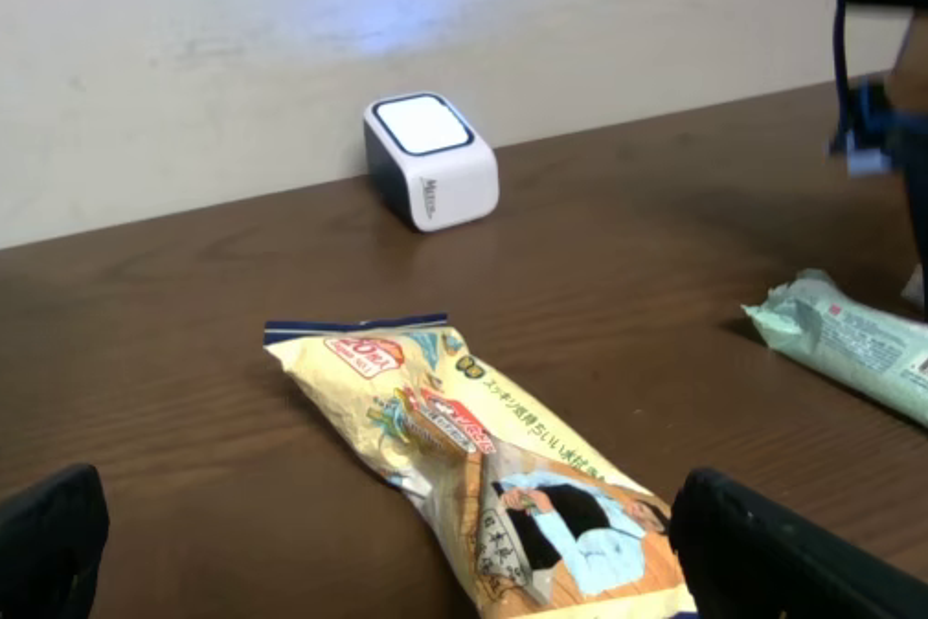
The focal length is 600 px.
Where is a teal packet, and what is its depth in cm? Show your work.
Pixel: (884, 353)
Opposite edges: (849, 387), (886, 313)
Span in pixels = sqrt((886 - 849)**2 + (387 - 313)**2) = 83 px
Physical span ~ 4.3 cm
Distance from the camera = focal length * physical span / span in pixels = 600 * 4.3 / 83 = 31.1 cm
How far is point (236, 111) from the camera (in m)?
0.561
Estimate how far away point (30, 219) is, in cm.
54.1
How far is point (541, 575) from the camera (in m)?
0.187
